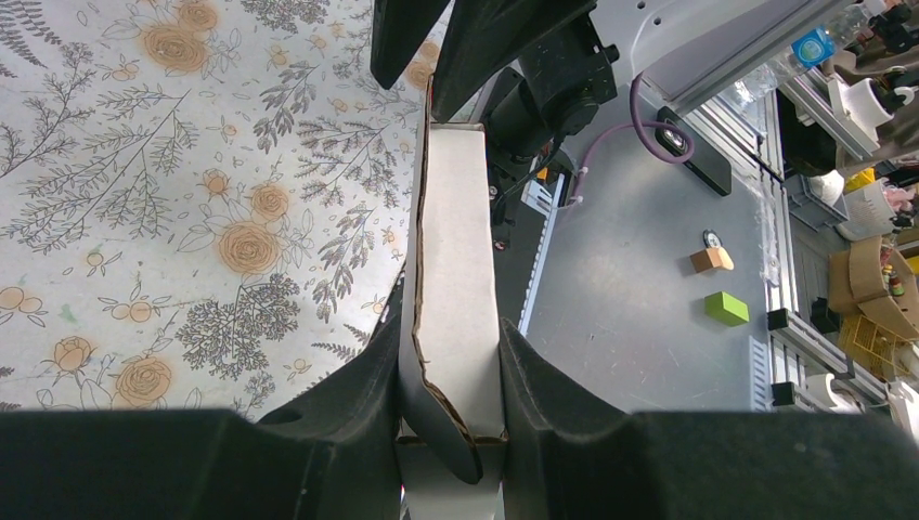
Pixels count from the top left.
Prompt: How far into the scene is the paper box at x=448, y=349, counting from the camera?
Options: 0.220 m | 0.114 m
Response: 0.114 m

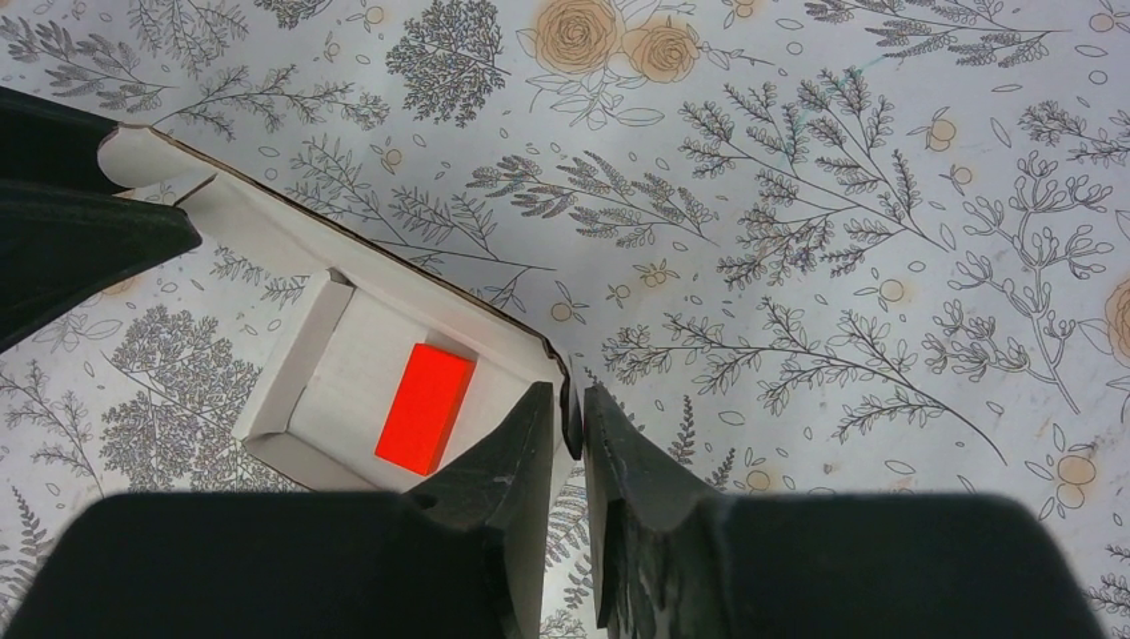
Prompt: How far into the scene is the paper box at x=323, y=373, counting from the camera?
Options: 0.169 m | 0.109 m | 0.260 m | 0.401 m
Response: 0.260 m

